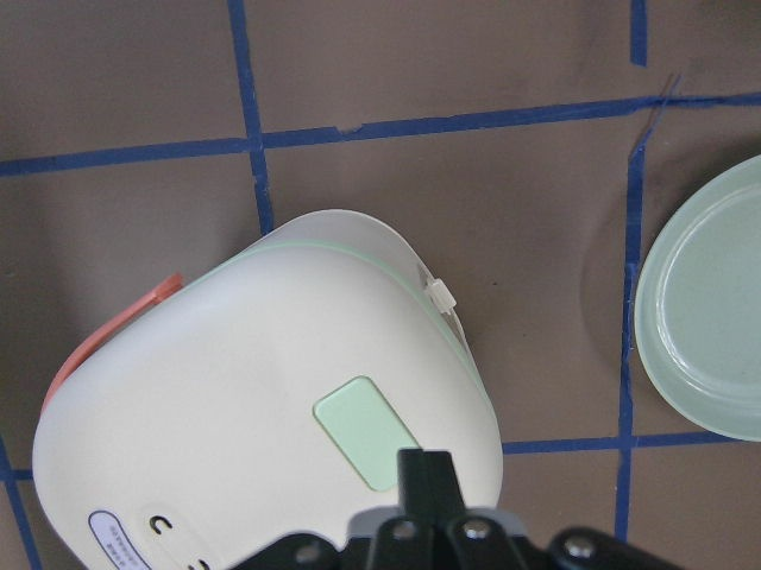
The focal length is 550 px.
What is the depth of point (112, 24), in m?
0.339
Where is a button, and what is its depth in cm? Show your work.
Pixel: (366, 434)
Opposite edges: (343, 454), (396, 414)
Size in the image = sqrt((396 - 343)**2 + (454 - 414)**2) = 66 px
Physical size ~ 2.6 cm
Distance from the camera = focal length * physical size / size in the image = 550 * 2.6 / 66 = 21.7 cm
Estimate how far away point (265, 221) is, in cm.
37.1
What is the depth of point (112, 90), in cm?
35.1
